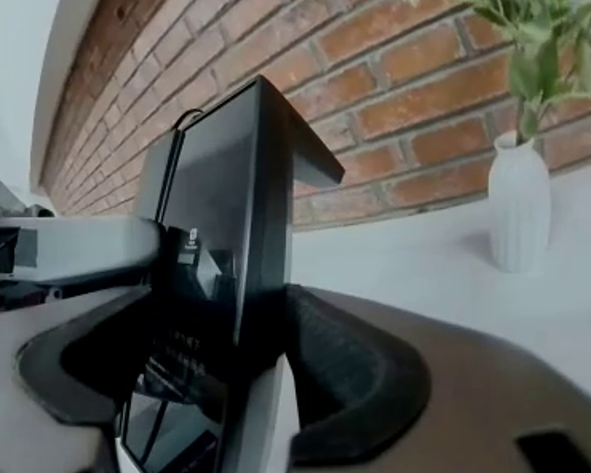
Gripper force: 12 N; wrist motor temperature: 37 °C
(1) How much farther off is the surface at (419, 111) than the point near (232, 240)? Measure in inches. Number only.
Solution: 8.0
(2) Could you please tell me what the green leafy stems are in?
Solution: The green leafy stems are in a white vase.
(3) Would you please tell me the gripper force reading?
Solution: 12 N
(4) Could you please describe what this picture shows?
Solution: A gripper with dark-padded fingers is around a dark, glossy, box-like object on a white surface, with a white vase of green leaves and a brick wall behind.
